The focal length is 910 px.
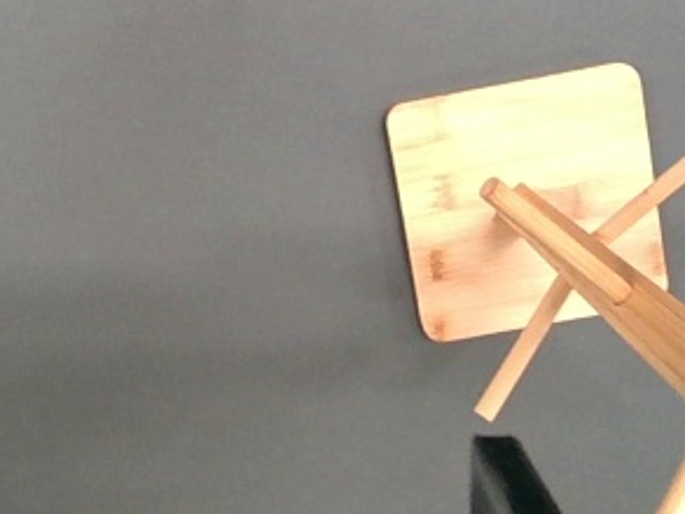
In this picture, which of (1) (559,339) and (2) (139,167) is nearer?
(2) (139,167)

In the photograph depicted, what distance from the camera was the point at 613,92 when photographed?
1.902 ft

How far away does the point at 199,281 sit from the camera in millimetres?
605

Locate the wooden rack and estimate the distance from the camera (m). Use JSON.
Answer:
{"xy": [594, 265], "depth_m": 0.376}

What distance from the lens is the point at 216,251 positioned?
60.0 cm

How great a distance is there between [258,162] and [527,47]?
0.187 meters

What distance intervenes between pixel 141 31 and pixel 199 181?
4.11 inches

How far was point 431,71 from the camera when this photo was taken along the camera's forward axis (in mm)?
578

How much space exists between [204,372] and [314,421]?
0.269 feet

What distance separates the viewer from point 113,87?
56.9 cm

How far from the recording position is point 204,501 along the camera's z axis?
644 mm

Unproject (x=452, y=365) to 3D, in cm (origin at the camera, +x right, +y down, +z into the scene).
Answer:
(7.2, 7.1, 63.0)

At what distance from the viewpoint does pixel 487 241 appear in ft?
1.974

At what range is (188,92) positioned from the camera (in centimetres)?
57.3

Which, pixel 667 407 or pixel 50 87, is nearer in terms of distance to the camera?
pixel 50 87

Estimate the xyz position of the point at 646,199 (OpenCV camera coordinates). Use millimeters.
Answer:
(146, -29, 454)

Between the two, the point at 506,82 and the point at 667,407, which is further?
the point at 667,407

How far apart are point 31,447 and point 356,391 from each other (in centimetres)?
22.8
